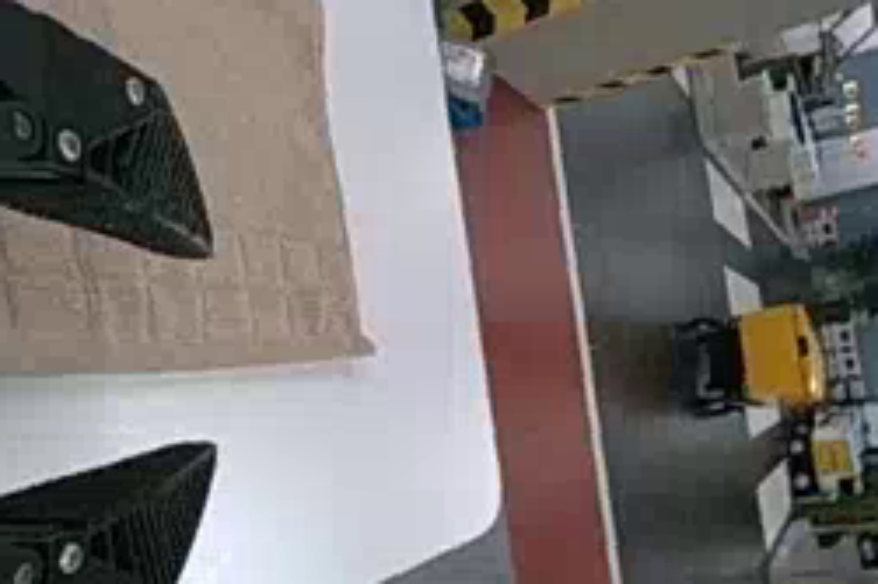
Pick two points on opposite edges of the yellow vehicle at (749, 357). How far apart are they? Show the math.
Physical span ≈ 50.1 cm
Edge pixels: (742, 316), (756, 398)
Span in pixels = √((756 - 742)² + (398 - 316)²) = 83 px
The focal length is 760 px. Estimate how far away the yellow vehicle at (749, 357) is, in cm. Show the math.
Depth = focal length × physical span / span in pixels = 760 × 50.1 / 83 = 458.7 cm
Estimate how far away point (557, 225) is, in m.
3.143
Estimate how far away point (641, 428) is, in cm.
368.9
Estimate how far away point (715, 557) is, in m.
4.586
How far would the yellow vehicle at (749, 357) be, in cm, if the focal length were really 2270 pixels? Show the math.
Depth = focal length × physical span / span in pixels = 2270 × 50.1 / 83 = 1370.2 cm
